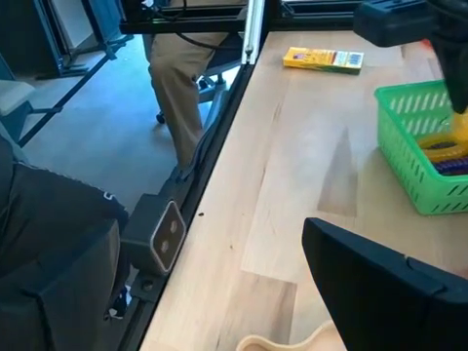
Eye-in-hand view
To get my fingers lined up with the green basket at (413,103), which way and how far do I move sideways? Right: 19.3 centimetres.
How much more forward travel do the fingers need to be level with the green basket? 19.2 centimetres.
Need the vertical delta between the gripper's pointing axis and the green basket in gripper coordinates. Up: 1.7 centimetres.
